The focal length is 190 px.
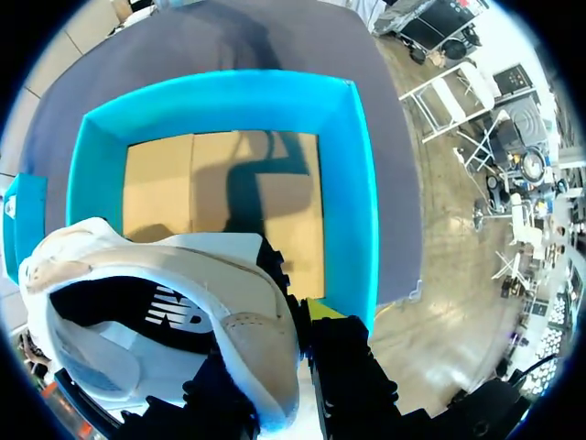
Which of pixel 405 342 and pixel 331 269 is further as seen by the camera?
pixel 405 342

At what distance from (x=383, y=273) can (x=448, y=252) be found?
5.507 feet

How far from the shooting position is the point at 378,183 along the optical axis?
338mm

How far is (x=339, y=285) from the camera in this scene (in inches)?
9.96

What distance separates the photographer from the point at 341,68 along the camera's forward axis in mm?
328

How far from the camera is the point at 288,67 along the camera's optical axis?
305mm

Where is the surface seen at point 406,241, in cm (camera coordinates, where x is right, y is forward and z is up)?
(23.7, 35.1, -3.5)

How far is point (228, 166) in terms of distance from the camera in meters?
0.28

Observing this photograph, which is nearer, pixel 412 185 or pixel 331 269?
pixel 331 269

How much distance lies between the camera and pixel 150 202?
25.9 cm

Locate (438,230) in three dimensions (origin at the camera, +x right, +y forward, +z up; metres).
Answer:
(1.280, 1.340, -0.054)

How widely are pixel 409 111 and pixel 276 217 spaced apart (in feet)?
5.82

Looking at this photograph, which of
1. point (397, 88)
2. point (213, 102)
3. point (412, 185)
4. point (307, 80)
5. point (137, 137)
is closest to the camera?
point (307, 80)

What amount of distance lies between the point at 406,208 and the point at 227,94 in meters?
0.38

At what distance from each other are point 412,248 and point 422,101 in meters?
1.91

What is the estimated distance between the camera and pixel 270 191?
0.30m

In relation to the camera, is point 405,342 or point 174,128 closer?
point 174,128

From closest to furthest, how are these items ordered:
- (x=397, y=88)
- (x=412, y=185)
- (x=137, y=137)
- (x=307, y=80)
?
1. (x=307, y=80)
2. (x=137, y=137)
3. (x=412, y=185)
4. (x=397, y=88)

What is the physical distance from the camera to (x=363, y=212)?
193mm

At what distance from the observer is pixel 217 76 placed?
0.494 ft

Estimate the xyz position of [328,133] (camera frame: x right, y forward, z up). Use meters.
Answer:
(0.055, 0.266, 0.137)

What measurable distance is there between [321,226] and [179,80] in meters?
0.29

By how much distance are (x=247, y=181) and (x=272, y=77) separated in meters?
0.16
